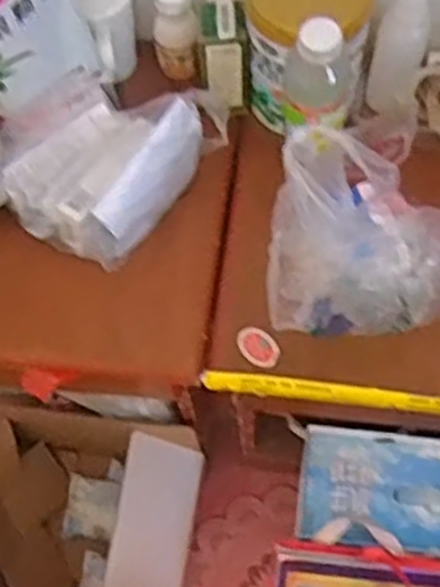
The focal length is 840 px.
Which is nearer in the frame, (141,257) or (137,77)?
(141,257)

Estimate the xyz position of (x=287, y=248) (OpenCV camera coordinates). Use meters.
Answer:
(0.062, -0.041, 0.785)

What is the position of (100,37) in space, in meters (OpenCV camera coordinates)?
(-0.133, -0.283, 0.964)

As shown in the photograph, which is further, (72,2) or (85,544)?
(85,544)

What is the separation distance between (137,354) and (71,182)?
0.655ft

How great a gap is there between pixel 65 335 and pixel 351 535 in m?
0.429

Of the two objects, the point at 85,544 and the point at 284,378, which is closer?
the point at 284,378

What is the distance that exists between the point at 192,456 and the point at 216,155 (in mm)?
461

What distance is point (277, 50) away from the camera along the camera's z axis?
88.8cm

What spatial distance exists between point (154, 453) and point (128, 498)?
0.074 m

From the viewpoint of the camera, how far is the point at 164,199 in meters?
0.935

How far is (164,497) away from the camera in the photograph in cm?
119.1

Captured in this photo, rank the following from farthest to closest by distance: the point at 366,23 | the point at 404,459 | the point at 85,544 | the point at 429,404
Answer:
1. the point at 85,544
2. the point at 404,459
3. the point at 366,23
4. the point at 429,404

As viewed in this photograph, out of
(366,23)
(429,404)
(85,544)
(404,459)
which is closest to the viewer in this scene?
(429,404)

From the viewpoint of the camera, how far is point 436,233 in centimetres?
88.2

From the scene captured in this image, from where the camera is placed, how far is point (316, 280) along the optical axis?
79.5 cm

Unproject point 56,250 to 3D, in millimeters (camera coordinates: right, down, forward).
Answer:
(-181, -47, 942)

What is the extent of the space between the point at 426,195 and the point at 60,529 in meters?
0.749

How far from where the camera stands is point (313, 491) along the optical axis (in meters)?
1.052

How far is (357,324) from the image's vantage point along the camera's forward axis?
2.659 ft

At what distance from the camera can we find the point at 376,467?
1063 millimetres

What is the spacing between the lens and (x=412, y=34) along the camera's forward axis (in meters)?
0.918
